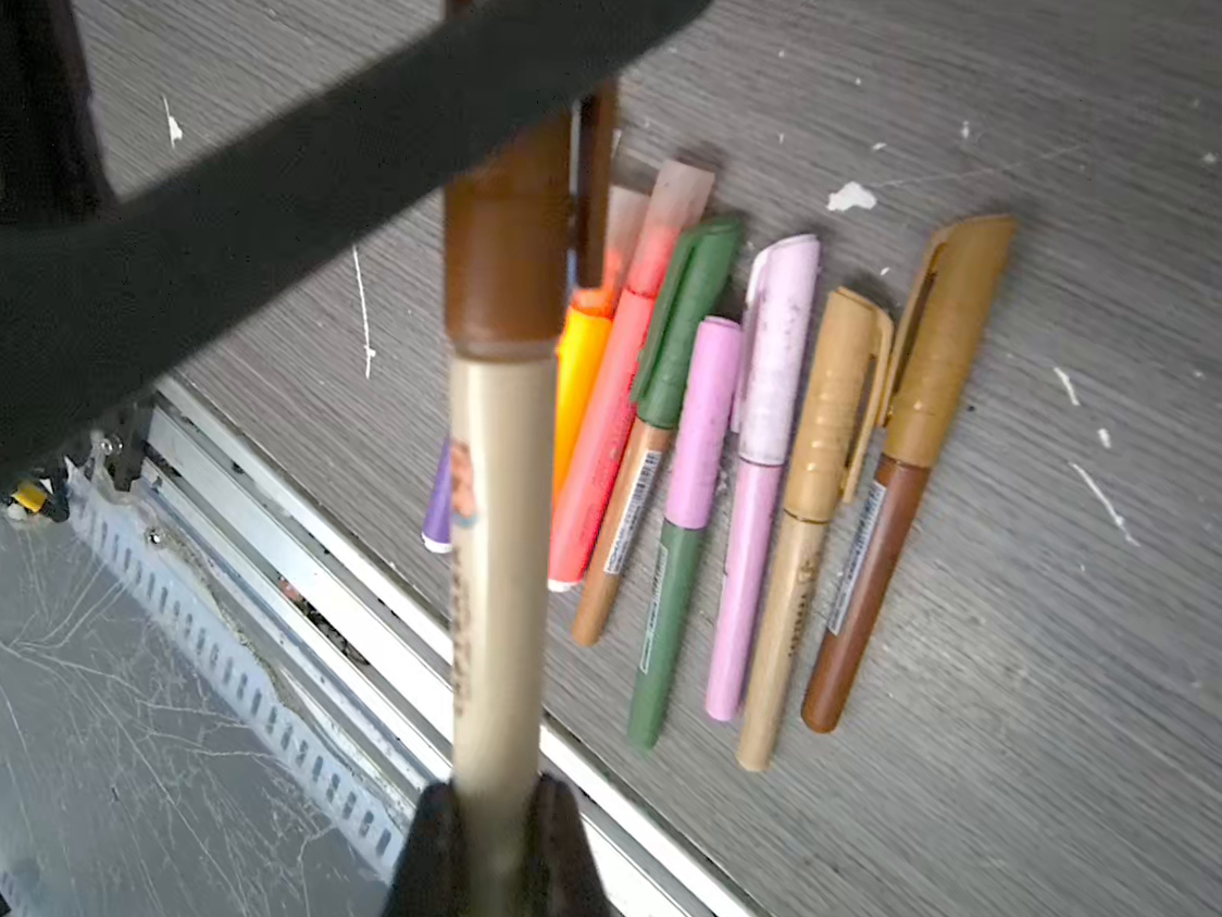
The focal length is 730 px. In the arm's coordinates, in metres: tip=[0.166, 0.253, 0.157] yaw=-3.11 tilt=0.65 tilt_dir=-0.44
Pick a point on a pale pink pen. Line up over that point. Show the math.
Pale pink pen: pixel (789, 264)
Where the gripper would land: (779, 517)
Offset right in the image ≈ -0.001 m
Offset up in the image ≈ 0.064 m
Image right, in the arm's axes = (cos(yaw), sin(yaw)) = (cos(-3.11), sin(-3.11)) = (-1.000, -0.032)
Image up, in the arm's axes = (-sin(yaw), cos(yaw)) = (0.032, -1.000)
Move = offset right × image right + offset up × image up = -0.001 × (-1.000, -0.032) + 0.064 × (0.032, -1.000) = (0.003, -0.064) m
Goal = tip + move = (0.166, 0.253) + (0.003, -0.064) = (0.169, 0.189) m
Length of the move = √(0.003² + (-0.064)²) = 0.064 m
Lined up before the move (within 0.02 m)? 0.064 ≥ 0.02, so no
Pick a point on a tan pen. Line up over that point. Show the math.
Tan pen: pixel (839, 413)
Where the gripper would land: (779, 517)
Offset right in the image ≈ 0.014 m
Offset up in the image ≈ 0.030 m
Image right, in the arm's axes = (cos(yaw), sin(yaw)) = (cos(-3.11), sin(-3.11)) = (-1.000, -0.032)
Image up, in the arm's axes = (-sin(yaw), cos(yaw)) = (0.032, -1.000)
Move = offset right × image right + offset up × image up = 0.014 × (-1.000, -0.032) + 0.030 × (0.032, -1.000) = (-0.013, -0.030) m
Goal = tip + move = (0.166, 0.253) + (-0.013, -0.030) = (0.153, 0.223) m
Length of the move = √((-0.013)² + (-0.030)²) = 0.033 m
Lined up before the move (within 0.02 m)? 0.033 ≥ 0.02, so no
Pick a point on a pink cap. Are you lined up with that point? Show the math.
Pink cap: pixel (717, 350)
Where the gripper would land: (779, 517)
Offset right in the image ≈ -0.017 m
Offset up in the image ≈ 0.043 m
Image right, in the arm's axes = (cos(yaw), sin(yaw)) = (cos(-3.11), sin(-3.11)) = (-1.000, -0.032)
Image up, in the arm's axes = (-sin(yaw), cos(yaw)) = (0.032, -1.000)
Move = offset right × image right + offset up × image up = -0.017 × (-1.000, -0.032) + 0.043 × (0.032, -1.000) = (0.018, -0.042) m
Goal = tip + move = (0.166, 0.253) + (0.018, -0.042) = (0.184, 0.211) m
Length of the move = √(0.018² + (-0.042)²) = 0.046 m
Lined up (within 0.02 m)? 0.046 ≥ 0.02, so no
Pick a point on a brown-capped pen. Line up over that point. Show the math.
Brown-capped pen: pixel (970, 250)
Where the gripper would land: (779, 517)
Offset right in the image ≈ 0.039 m
Offset up in the image ≈ 0.068 m
Image right, in the arm's axes = (cos(yaw), sin(yaw)) = (cos(-3.11), sin(-3.11)) = (-1.000, -0.032)
Image up, in the arm's axes = (-sin(yaw), cos(yaw)) = (0.032, -1.000)
Move = offset right × image right + offset up × image up = 0.039 × (-1.000, -0.032) + 0.068 × (0.032, -1.000) = (-0.037, -0.069) m
Goal = tip + move = (0.166, 0.253) + (-0.037, -0.069) = (0.129, 0.184) m
Length of the move = √((-0.037)² + (-0.069)²) = 0.078 m
Lined up before the move (within 0.02 m)? 0.078 ≥ 0.02, so no
